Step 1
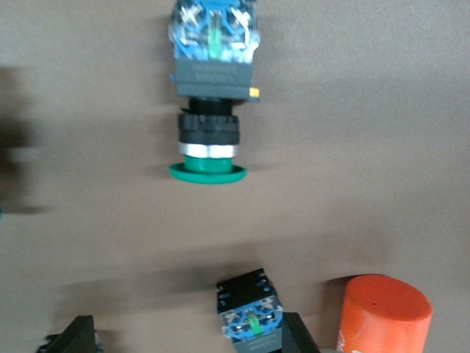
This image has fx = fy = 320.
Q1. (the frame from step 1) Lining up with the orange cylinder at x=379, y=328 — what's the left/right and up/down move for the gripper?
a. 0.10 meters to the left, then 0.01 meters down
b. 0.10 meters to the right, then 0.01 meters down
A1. b. 0.10 meters to the right, then 0.01 meters down

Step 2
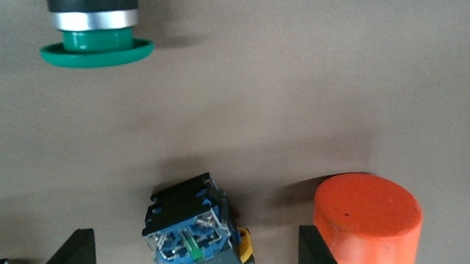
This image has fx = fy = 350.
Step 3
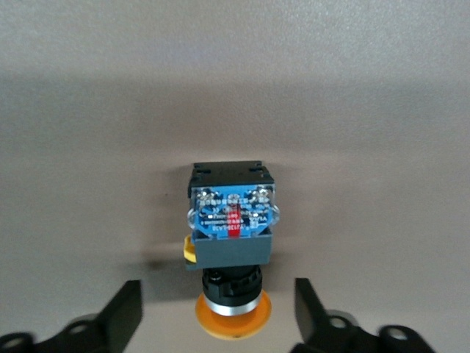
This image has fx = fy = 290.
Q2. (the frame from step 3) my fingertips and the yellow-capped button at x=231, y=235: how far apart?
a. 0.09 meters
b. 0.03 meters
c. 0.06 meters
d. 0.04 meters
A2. c. 0.06 meters

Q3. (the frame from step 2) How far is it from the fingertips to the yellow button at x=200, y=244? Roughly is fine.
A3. 0.01 meters.

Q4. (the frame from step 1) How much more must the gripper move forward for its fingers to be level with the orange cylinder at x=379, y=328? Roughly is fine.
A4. 0.01 meters.

